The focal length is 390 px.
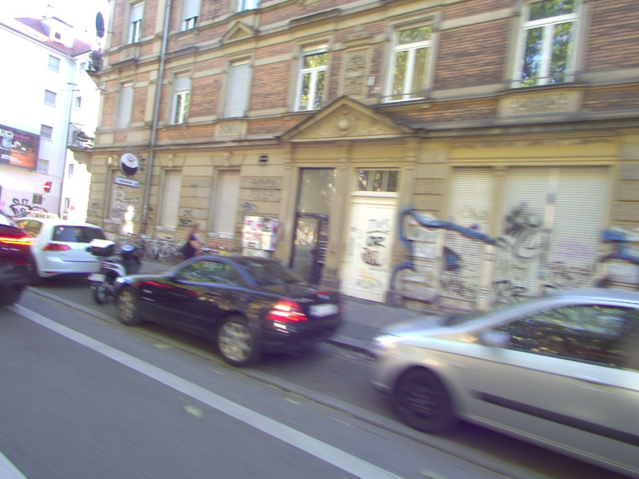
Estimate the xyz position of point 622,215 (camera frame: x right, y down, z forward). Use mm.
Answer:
(6025, -456, 8200)

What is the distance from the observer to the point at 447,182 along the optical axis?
33.3 feet

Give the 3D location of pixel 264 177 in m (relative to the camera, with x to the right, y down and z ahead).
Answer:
(-1.84, -1.99, 13.15)

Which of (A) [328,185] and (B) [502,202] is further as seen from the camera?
(A) [328,185]

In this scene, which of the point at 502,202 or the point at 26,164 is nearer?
the point at 502,202

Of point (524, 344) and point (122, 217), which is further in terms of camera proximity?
point (122, 217)

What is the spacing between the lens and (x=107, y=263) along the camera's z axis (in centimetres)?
727

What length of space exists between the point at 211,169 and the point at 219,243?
2.68 meters

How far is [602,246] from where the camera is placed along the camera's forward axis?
28.1 feet

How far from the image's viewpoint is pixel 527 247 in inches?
365

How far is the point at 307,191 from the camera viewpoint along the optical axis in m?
13.2

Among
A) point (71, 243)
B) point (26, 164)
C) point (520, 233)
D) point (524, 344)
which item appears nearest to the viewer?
point (524, 344)

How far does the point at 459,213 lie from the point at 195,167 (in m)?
9.76

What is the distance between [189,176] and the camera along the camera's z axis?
15073mm

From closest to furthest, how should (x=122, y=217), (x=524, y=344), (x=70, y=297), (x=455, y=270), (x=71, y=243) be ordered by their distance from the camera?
(x=524, y=344), (x=70, y=297), (x=71, y=243), (x=455, y=270), (x=122, y=217)

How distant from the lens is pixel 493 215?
9.53 meters

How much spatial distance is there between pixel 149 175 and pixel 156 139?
152 cm

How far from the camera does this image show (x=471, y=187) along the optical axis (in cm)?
1002

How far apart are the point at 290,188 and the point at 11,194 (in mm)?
28611

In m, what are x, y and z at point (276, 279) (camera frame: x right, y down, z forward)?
(-0.61, 0.55, 5.56)

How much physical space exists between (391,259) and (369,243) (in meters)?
0.89

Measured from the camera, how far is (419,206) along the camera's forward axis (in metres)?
10.3

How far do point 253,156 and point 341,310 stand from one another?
9.06 meters
